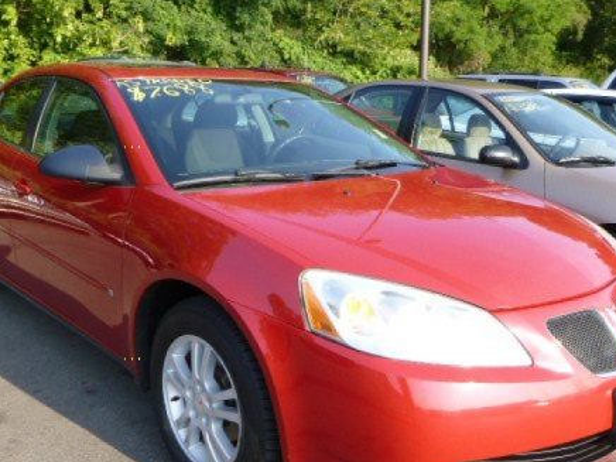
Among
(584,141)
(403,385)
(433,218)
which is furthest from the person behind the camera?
(584,141)

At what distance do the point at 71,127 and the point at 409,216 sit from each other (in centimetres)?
180

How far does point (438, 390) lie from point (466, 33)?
27578mm

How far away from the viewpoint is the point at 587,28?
1475 inches

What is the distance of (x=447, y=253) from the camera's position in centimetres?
254

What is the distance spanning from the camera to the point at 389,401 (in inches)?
85.1

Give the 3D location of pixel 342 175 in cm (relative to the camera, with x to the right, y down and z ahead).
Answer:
(15, -25, 328)

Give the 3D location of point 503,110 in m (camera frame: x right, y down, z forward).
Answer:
(1.38, -0.85, 5.18)

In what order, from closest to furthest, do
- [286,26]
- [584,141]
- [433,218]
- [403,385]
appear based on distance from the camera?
[403,385]
[433,218]
[584,141]
[286,26]

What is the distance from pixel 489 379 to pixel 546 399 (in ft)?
0.64

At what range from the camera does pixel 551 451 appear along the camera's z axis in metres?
2.34

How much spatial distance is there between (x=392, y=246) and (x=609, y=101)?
5726 millimetres

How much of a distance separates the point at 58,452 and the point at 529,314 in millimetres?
1979

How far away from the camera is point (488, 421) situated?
7.21 feet

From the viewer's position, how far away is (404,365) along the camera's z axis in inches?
85.9

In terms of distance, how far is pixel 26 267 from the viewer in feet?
12.7

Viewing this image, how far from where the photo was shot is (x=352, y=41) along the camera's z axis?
2280 centimetres

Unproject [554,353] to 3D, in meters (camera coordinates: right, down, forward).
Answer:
(0.77, 0.38, 2.31)

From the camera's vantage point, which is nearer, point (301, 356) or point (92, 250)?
point (301, 356)

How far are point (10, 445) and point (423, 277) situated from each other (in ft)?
6.30

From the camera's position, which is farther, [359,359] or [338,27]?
[338,27]

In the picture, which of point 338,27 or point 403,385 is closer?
point 403,385

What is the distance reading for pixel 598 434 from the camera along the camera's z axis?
7.88 feet
